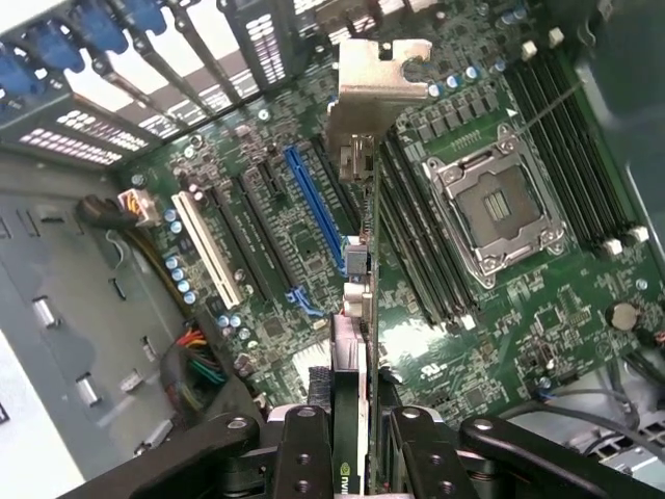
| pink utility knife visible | False |
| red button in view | False |
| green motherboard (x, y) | (561, 312) |
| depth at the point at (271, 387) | 0.298 metres |
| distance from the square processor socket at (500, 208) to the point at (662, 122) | 0.103 metres |
